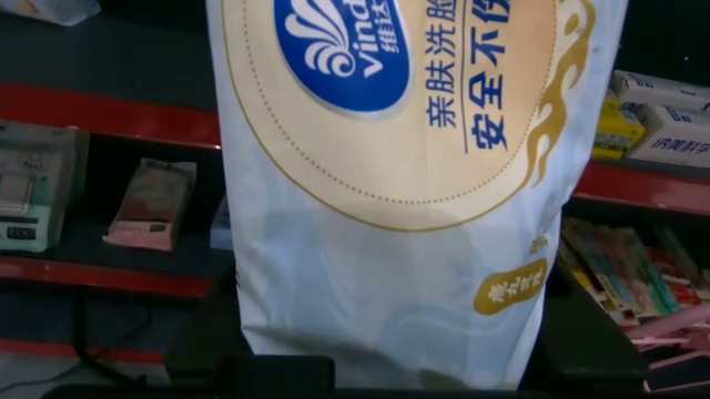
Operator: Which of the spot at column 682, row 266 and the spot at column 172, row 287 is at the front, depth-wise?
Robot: The spot at column 172, row 287.
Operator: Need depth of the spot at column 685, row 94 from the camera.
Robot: Approximately 410 mm.
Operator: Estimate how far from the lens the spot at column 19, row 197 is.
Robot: Approximately 649 mm.
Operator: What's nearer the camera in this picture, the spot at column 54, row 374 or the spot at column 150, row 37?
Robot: The spot at column 150, row 37.
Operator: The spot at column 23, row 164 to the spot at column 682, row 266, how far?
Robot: Approximately 1378 mm.
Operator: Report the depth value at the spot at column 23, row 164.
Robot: Approximately 660 mm.
